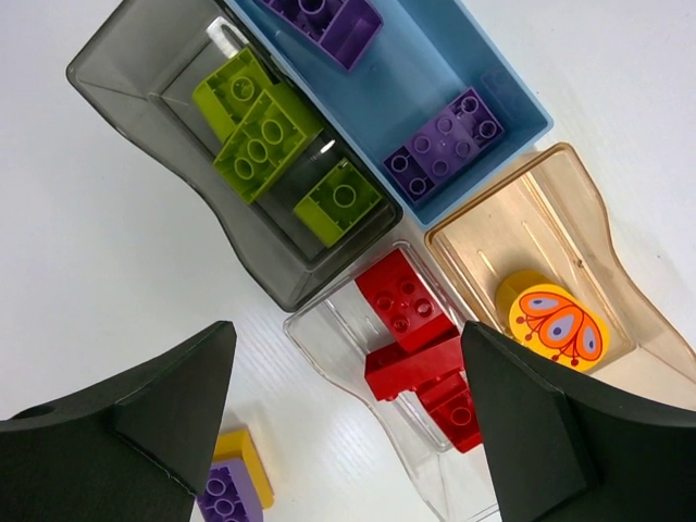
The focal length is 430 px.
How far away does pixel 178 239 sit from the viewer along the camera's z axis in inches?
11.11

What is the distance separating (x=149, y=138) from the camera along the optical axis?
0.225 m

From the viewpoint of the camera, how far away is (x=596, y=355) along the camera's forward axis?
24.7cm

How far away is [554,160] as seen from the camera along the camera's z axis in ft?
0.692

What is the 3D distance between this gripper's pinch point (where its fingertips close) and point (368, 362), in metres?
0.133

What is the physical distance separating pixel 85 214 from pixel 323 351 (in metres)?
0.184

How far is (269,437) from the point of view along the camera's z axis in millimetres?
312

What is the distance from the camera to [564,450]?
0.078 meters

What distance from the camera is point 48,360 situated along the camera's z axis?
1.013 feet

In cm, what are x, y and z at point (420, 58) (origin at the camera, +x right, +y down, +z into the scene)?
(3.7, -12.0, 24.4)

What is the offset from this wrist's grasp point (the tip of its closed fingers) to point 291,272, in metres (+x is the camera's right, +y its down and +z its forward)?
(-0.036, -0.018, 0.112)

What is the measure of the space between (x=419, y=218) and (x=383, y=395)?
0.113 metres

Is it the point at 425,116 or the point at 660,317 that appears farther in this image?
the point at 660,317

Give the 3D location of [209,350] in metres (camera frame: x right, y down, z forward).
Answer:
(-0.041, 0.024, 0.121)

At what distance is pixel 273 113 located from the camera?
0.223 metres

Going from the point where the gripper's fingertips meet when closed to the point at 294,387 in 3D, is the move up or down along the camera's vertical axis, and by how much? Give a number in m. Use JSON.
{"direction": "down", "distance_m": 0.064}

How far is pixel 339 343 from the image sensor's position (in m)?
0.292

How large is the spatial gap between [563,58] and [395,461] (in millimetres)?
285

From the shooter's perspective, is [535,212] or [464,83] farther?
[535,212]

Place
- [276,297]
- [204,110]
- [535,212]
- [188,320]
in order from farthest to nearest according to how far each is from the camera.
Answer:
[188,320] → [535,212] → [204,110] → [276,297]

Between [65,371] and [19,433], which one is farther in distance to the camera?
[65,371]

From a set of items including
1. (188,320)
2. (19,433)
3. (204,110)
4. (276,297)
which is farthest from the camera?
(188,320)

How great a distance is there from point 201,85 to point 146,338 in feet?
0.577

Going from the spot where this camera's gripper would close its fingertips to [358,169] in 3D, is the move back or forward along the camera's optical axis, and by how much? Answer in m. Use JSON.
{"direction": "forward", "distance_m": 0.087}

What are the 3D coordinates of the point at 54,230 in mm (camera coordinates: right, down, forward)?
(-203, -25, 286)

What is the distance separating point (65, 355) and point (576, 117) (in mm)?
377

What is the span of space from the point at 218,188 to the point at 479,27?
16.1 cm
